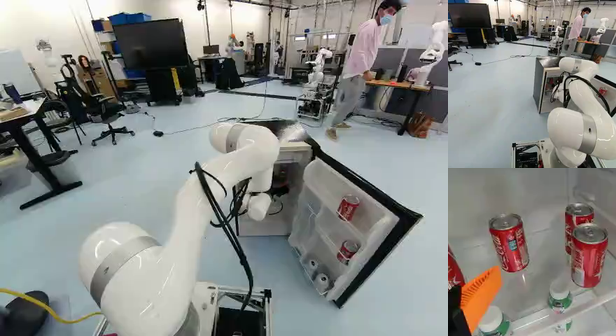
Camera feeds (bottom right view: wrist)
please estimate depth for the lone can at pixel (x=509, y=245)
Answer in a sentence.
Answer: The distance between the lens and the lone can at pixel (x=509, y=245) is 11.5 inches.
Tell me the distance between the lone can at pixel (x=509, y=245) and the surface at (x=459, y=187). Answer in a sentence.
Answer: From the lone can at pixel (x=509, y=245) to the surface at (x=459, y=187) it is 7.4 inches.
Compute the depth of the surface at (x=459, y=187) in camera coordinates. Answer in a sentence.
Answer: The depth of the surface at (x=459, y=187) is 14.5 inches.
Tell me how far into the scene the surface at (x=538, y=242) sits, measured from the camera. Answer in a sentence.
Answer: From the look of it, the surface at (x=538, y=242) is 19.0 inches from the camera.
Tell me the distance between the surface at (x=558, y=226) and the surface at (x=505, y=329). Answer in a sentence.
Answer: distance from the surface at (x=558, y=226) to the surface at (x=505, y=329) is roughly 11.4 inches
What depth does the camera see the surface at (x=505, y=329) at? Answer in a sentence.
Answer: Relative to the camera, the surface at (x=505, y=329) sits at a depth of 12.7 inches.
